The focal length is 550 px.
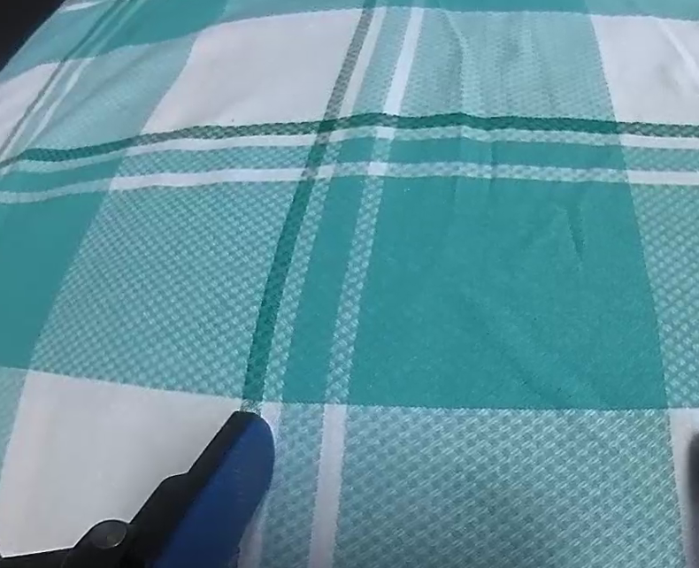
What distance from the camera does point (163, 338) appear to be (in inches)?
5.66

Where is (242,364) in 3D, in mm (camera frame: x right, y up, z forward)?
(-27, -20, 134)

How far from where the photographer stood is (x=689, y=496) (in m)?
0.091

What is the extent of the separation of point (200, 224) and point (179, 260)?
0.014 meters

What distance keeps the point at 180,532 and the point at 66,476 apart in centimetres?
6.9

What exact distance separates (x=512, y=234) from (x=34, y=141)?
218 millimetres

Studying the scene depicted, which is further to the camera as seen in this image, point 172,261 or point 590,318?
point 172,261

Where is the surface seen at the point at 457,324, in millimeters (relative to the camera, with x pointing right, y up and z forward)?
(25, -10, 128)

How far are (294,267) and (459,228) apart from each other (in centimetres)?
4.6

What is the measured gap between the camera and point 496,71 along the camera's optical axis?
0.591ft

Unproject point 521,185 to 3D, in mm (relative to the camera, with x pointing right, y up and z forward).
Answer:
(48, 28, 148)

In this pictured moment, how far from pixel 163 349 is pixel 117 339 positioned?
0.69 inches

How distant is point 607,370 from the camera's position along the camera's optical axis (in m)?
0.113

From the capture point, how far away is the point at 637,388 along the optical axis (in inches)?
4.26

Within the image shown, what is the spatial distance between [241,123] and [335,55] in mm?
48

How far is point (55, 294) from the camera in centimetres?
16.3

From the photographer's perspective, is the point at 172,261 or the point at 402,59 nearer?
the point at 172,261

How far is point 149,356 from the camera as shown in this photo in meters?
0.142

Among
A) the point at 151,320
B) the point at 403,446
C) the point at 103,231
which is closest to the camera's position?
the point at 403,446

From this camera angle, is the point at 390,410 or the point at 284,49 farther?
the point at 284,49

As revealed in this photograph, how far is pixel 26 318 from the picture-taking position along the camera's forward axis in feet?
0.525

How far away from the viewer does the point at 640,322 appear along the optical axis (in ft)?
0.384

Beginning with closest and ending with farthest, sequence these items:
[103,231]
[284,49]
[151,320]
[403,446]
[403,446] < [151,320] < [103,231] < [284,49]
